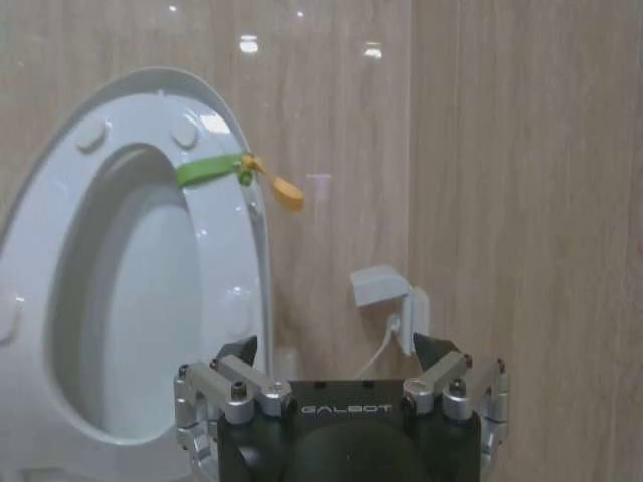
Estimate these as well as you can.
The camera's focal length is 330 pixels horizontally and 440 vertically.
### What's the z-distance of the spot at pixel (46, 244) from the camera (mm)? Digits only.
437

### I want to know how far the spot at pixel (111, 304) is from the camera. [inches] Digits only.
19.3

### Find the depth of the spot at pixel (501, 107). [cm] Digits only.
41.9

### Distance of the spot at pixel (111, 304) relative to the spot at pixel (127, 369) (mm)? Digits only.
77

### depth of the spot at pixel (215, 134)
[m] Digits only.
0.480

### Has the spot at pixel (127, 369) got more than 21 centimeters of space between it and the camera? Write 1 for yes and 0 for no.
1

